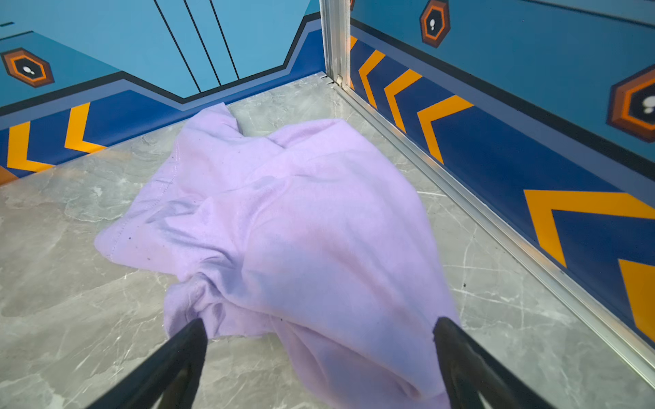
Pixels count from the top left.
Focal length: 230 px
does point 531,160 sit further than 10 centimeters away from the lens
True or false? True
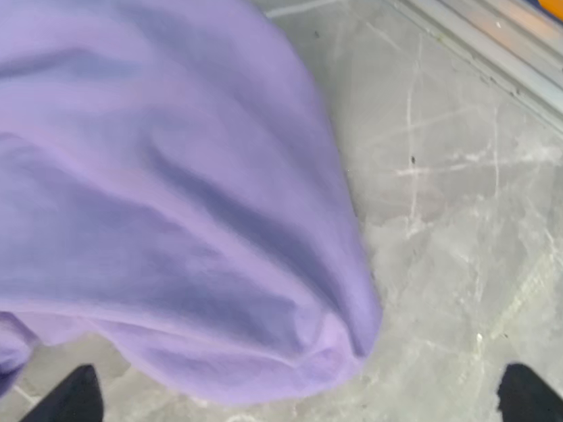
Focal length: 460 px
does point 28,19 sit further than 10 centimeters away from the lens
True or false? True
